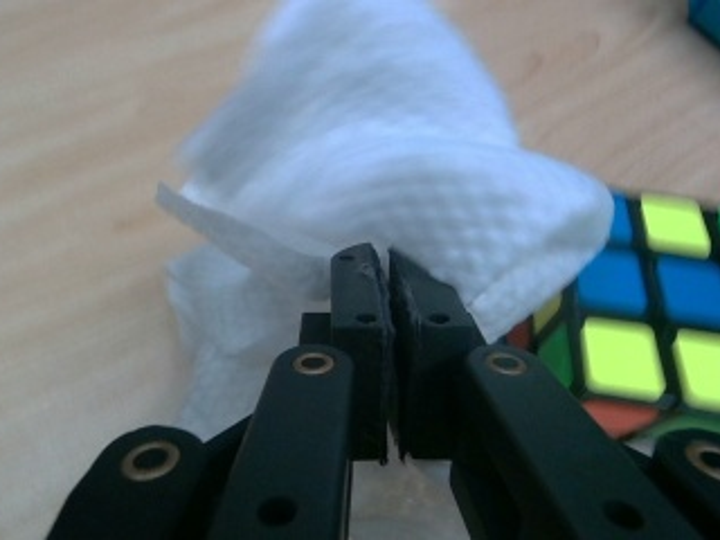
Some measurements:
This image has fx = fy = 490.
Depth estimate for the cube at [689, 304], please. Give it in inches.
Estimated at 4.2 in.
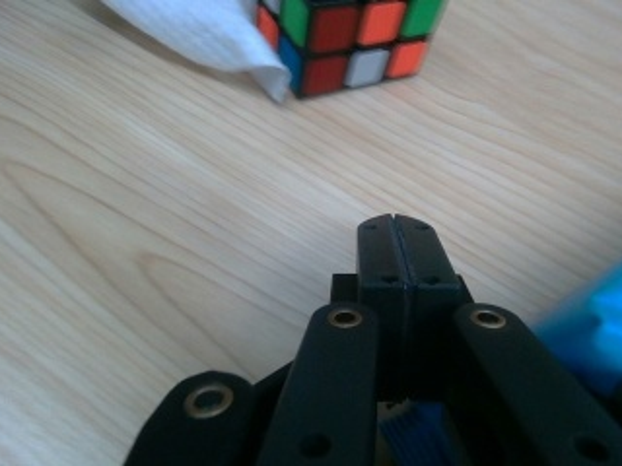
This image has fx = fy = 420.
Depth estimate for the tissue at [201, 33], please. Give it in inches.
Estimated at 5.7 in.
